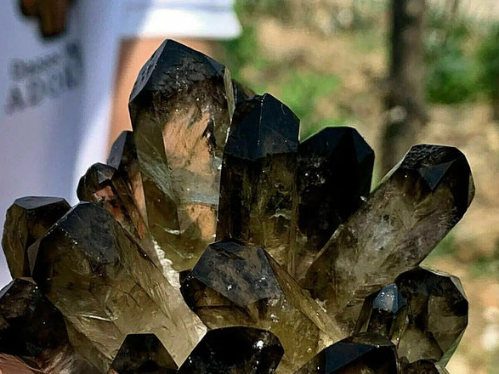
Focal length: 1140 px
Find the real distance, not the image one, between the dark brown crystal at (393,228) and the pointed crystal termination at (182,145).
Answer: 1.7 inches
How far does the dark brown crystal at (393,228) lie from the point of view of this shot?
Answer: 8.1 inches
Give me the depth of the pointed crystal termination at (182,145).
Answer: 8.4 inches
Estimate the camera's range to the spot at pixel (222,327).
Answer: 7.4 inches
